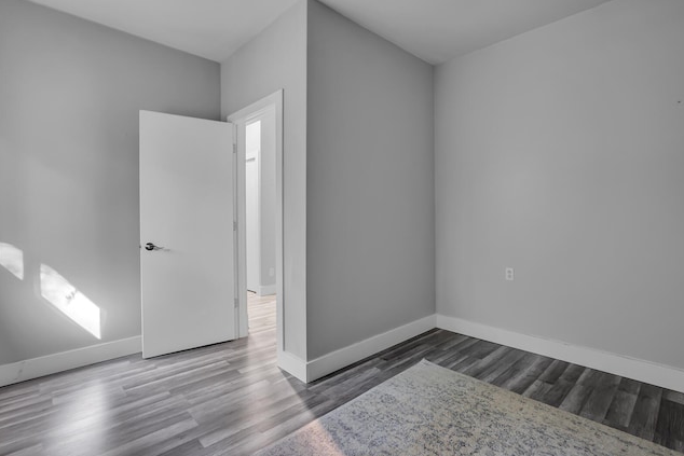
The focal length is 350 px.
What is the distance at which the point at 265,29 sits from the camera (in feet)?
9.73

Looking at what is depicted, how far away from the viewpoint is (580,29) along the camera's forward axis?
109 inches

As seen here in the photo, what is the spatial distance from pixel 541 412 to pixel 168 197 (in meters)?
3.24

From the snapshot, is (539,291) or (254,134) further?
(254,134)

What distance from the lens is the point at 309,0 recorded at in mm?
2532

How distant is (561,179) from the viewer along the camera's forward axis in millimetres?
2906

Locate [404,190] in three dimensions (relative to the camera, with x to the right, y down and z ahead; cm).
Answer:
(61, -37, 342)

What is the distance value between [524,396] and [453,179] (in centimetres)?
210

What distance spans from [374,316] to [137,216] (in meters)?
2.33

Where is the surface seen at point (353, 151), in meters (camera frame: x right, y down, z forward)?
(0.10, -0.64, 2.91)

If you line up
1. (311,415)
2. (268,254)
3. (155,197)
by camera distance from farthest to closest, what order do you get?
(268,254)
(155,197)
(311,415)

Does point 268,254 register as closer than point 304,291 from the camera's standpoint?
No

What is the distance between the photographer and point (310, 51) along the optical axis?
101 inches

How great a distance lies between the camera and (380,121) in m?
3.16

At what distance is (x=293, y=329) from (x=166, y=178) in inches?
68.8

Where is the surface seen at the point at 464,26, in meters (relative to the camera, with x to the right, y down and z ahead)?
(1.05, -1.73, 2.97)

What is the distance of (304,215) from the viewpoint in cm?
258

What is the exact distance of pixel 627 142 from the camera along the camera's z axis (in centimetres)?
259

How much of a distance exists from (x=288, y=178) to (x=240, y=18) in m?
1.37

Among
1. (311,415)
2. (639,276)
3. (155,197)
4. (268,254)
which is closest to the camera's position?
(311,415)

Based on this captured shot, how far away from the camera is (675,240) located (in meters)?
2.40

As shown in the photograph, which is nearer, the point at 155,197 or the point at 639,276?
the point at 639,276

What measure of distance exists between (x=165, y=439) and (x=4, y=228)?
2.01 metres
